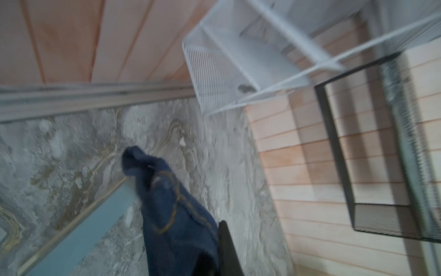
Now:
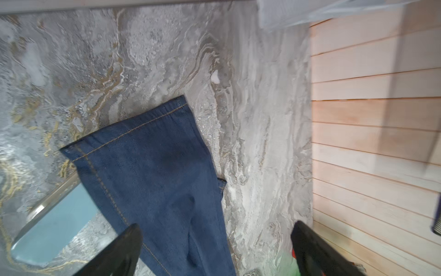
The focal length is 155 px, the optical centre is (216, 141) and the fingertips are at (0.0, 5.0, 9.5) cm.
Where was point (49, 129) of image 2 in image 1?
[56, 188]
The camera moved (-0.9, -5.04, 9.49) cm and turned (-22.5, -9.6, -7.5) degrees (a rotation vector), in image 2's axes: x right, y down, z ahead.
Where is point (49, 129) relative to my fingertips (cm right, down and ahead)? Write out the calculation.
In image 1: (56, 188)
Lens distortion: small
With the camera's turn undone = (56, 188) rotated by (22.5, 9.6, 7.5) degrees = (103, 107)
Disparity in x = 103 - 49 = 54 px
Pixels from centre = 103 - 216 = -113 px
Depth = (focal length × move right - pixels from centre × move ahead) / disparity = (155 × (-0.9) - (-113) × 9.49) / 54 = (-139.5 - (-1072.37)) / 54 = 932.87 / 54 = 17.3 cm
Right of the camera = (x - centre x) × depth / focal length = (49 - 216) × 17.3 / 155 = -18.6 cm
Down from the camera = (y - centre y) × depth / focal length = (129 - 141) × 17.3 / 155 = -1.3 cm
From the fingertips = (right, down, depth) - fingertips = (-18.6, -1.3, 17.3) - (0.0, 5.0, 9.5) = (-18.6, -6.3, 7.8) cm
Between the fingers? no
